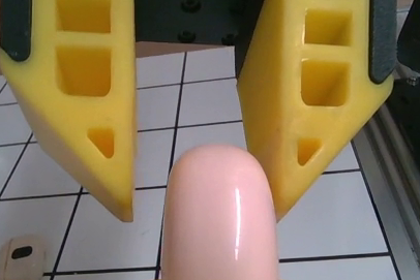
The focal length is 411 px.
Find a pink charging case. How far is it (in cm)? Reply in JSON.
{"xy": [219, 258], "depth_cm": 6.4}
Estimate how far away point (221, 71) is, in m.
0.585
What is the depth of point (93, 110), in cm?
8.0
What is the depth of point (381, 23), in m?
0.091
